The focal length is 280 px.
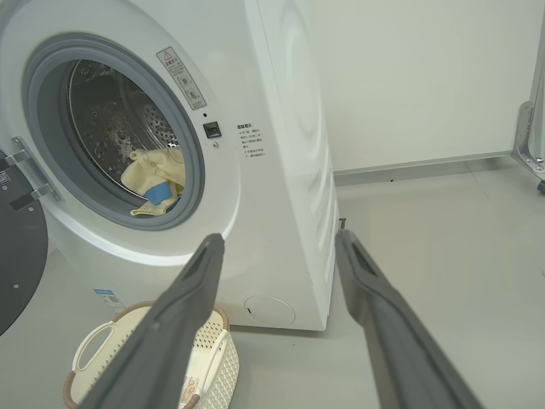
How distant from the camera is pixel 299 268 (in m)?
0.49

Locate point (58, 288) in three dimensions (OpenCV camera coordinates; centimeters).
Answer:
(-80.9, 31.7, 104.0)

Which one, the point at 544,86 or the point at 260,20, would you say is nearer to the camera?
the point at 260,20

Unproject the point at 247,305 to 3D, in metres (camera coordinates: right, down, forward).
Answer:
(-0.055, 0.217, 0.588)

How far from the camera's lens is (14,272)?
1.702ft

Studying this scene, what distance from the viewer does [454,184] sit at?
3.243 ft

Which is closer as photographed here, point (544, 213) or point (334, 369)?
point (334, 369)

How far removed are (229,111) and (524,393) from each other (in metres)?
0.65

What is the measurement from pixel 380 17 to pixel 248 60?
0.68 metres

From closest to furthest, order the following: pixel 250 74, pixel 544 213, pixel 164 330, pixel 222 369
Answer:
1. pixel 164 330
2. pixel 250 74
3. pixel 222 369
4. pixel 544 213

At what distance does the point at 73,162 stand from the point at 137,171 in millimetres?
126

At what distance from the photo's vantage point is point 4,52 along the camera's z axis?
439 millimetres

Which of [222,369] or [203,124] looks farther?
[222,369]

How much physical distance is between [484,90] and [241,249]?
0.89 metres

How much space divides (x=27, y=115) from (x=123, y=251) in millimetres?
298

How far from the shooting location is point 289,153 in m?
0.42

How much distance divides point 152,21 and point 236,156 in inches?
7.31

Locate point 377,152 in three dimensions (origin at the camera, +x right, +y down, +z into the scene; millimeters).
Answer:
(374, -184, 1009)

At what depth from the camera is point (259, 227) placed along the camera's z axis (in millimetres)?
461

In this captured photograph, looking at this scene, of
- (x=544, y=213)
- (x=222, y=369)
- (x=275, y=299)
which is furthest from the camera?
(x=544, y=213)

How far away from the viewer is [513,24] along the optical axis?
752 mm

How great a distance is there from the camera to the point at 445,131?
92.8 cm

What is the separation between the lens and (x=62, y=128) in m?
0.55
